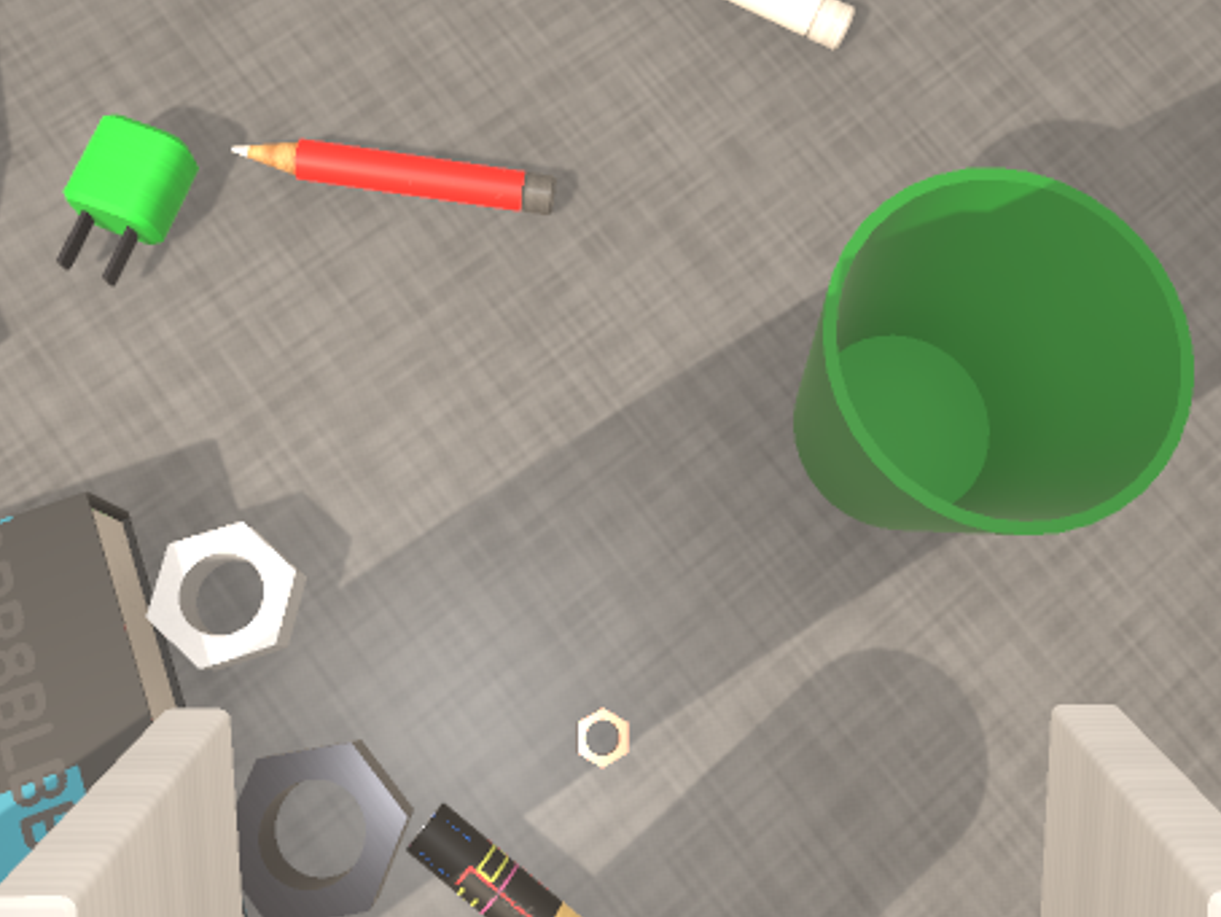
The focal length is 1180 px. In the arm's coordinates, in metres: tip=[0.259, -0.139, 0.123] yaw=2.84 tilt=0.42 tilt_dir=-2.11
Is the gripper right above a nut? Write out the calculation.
Nut: pixel (582, 738)
Where the gripper would land: (560, 746)
Offset right in the image ≈ 0.005 m
Offset up in the image ≈ 0.003 m
Image right, in the arm's axes = (cos(yaw), sin(yaw)) = (cos(2.84), sin(2.84)) = (-0.955, 0.297)
Image up, in the arm's axes = (-sin(yaw), cos(yaw)) = (-0.297, -0.955)
Move = offset right * image right + offset up * image up = 0.005 * (-0.955, 0.297) + 0.003 * (-0.297, -0.955) = (-0.006, -0.001) m
New position = tip + move = (0.259, -0.139) + (-0.006, -0.001) = (0.253, -0.140) m
Length of the move = sqrt((-0.006)^2 + (-0.001)^2) = 0.006 m
Lined up (within 0.02 m)? 0.006 < 0.02, so yes
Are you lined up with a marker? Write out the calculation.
Marker: pixel (410, 176)
Where the gripper would land: (560, 746)
Offset right in the image ≈ -0.045 m
Offset up in the image ≈ 0.155 m
Image right, in the arm's axes = (cos(yaw), sin(yaw)) = (cos(2.84), sin(2.84)) = (-0.955, 0.297)
Image up, in the arm's axes = (-sin(yaw), cos(yaw)) = (-0.297, -0.955)
Move = offset right * image right + offset up * image up = -0.045 * (-0.955, 0.297) + 0.155 * (-0.297, -0.955) = (-0.003, -0.161) m
New position = tip + move = (0.259, -0.139) + (-0.003, -0.161) = (0.256, -0.300) m
Length of the move = sqrt((-0.003)^2 + (-0.161)^2) = 0.161 m
Lined up (within 0.02 m)? 0.161 >= 0.02, so no
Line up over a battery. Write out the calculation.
Battery: pixel (482, 872)
Where the gripper would land: (560, 746)
Offset right in the image ≈ -0.019 m
Offset up in the image ≈ -0.029 m
Image right, in the arm's axes = (cos(yaw), sin(yaw)) = (cos(2.84), sin(2.84)) = (-0.955, 0.297)
Image up, in the arm's axes = (-sin(yaw), cos(yaw)) = (-0.297, -0.955)
Move = offset right * image right + offset up * image up = -0.019 * (-0.955, 0.297) + (-0.029) * (-0.297, -0.955) = (0.027, 0.022) m
New position = tip + move = (0.259, -0.139) + (0.027, 0.022) = (0.286, -0.117) m
Length of the move = sqrt(0.027^2 + 0.022^2) = 0.035 m
Already lined up (within 0.02 m)? 0.035 >= 0.02, so no
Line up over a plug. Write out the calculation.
Plug: pixel (127, 189)
Where the gripper would land: (560, 746)
Offset right in the image ≈ -0.117 m
Offset up in the image ≈ 0.143 m
Image right, in the arm's axes = (cos(yaw), sin(yaw)) = (cos(2.84), sin(2.84)) = (-0.955, 0.297)
Image up, in the arm's axes = (-sin(yaw), cos(yaw)) = (-0.297, -0.955)
Move = offset right * image right + offset up * image up = -0.117 * (-0.955, 0.297) + 0.143 * (-0.297, -0.955) = (0.069, -0.171) m
New position = tip + move = (0.259, -0.139) + (0.069, -0.171) = (0.328, -0.310) m
Length of the move = sqrt(0.069^2 + (-0.171)^2) = 0.184 m
Already lined up (within 0.02 m)? 0.184 >= 0.02, so no
